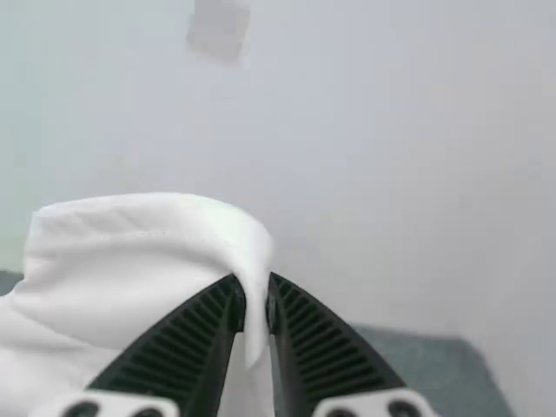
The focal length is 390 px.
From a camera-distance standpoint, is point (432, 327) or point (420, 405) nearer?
point (420, 405)

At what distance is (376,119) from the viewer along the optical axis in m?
0.50

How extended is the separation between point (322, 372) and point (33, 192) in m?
0.54

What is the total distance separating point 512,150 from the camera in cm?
51.5

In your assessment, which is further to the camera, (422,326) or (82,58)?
(422,326)

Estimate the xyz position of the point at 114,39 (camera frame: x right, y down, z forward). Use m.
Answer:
(-0.181, -0.186, 0.447)

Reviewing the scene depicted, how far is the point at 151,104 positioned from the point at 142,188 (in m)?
0.11

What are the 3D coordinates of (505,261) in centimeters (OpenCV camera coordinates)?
(34.9, 8.6, 59.9)

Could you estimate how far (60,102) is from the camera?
1.554 feet

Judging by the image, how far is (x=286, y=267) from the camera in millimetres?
595

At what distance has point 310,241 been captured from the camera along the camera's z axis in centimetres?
56.8

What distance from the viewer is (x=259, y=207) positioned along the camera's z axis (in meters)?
0.54

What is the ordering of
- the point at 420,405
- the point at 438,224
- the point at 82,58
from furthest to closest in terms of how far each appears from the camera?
the point at 438,224
the point at 82,58
the point at 420,405

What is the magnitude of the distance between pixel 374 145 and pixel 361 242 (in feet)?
0.47

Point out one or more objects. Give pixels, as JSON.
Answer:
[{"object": "white shirt", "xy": [130, 251]}]

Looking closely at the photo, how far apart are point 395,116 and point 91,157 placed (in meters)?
0.39

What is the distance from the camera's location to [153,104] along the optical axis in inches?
19.00

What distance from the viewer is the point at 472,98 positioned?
484 millimetres
